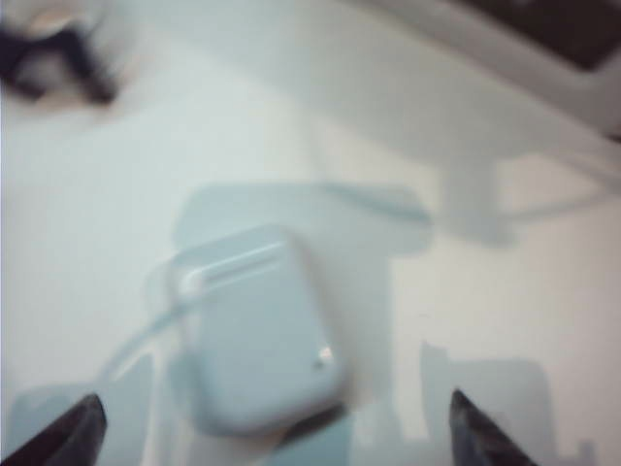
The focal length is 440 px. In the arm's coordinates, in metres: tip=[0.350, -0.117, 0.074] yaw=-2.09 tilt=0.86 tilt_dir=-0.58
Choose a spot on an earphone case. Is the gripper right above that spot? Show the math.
Earphone case: at (256, 335)
Where the gripper would land: (275, 406)
Offset right in the picture ≈ -0.007 m
Offset up in the picture ≈ 0.020 m
Picture right, in the arm's axes = (cos(yaw), sin(yaw)) = (cos(-2.09), sin(-2.09)) = (-0.496, -0.868)
Picture up, in the arm's axes = (-sin(yaw), cos(yaw)) = (0.868, -0.496)
Move = offset right · picture right + offset up · picture up = -0.007 · (-0.496, -0.868) + 0.020 · (0.868, -0.496) = (0.021, -0.004) m
New position = tip + move = (0.350, -0.117) + (0.021, -0.004) = (0.371, -0.121) m
Distance to move = √(0.021² + (-0.004)²) = 0.021 m
Lined up (within 0.02 m)? 0.021 ≥ 0.02, so no
